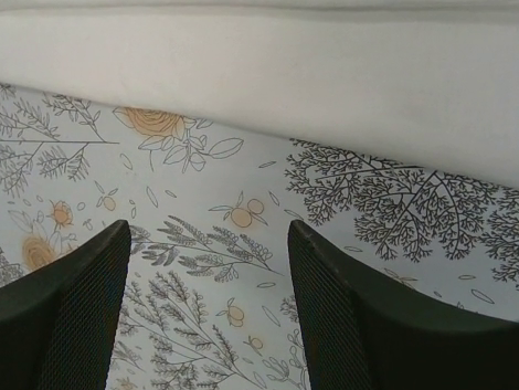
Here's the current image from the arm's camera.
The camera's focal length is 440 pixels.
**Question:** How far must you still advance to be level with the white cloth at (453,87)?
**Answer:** It's 43 millimeters.

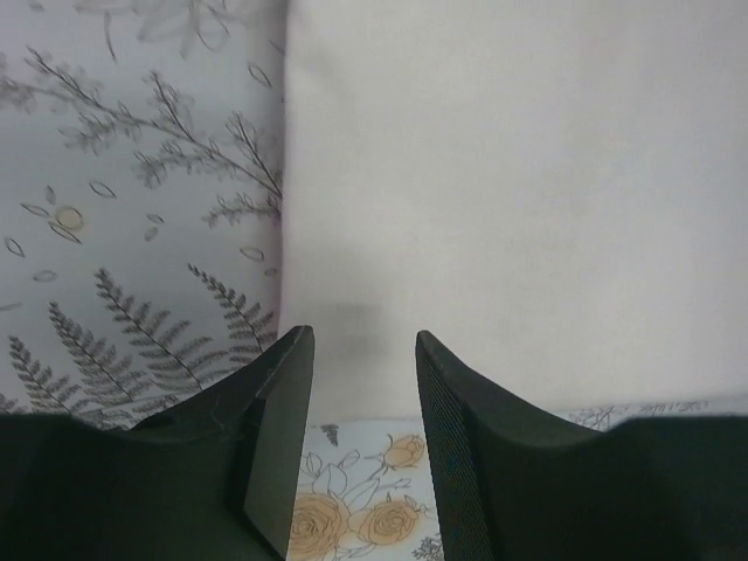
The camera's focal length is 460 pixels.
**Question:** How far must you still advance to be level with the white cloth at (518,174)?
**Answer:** It's 54 millimeters.

